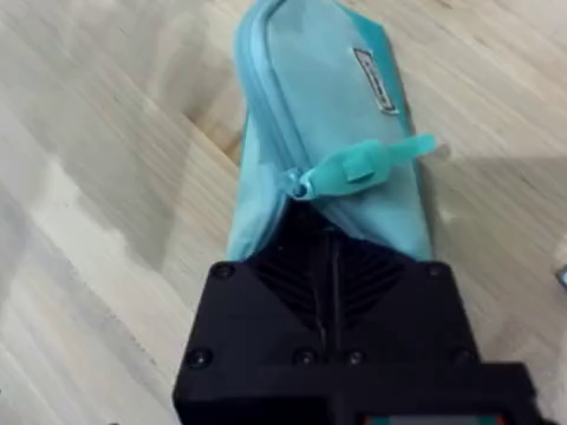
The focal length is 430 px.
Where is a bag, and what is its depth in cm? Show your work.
Position in the image: (364, 176)
Endpoints: (245, 129), (429, 135)
Size in the image = √((429 − 245)² + (135 − 129)²) = 184 px
Actual size ≈ 8.2 cm
Distance = focal length × actual size ÷ size in the image = 430 × 8.2 ÷ 184 = 19.2 cm
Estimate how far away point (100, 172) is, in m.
0.30
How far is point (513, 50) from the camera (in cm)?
22.5
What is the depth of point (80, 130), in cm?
30.1
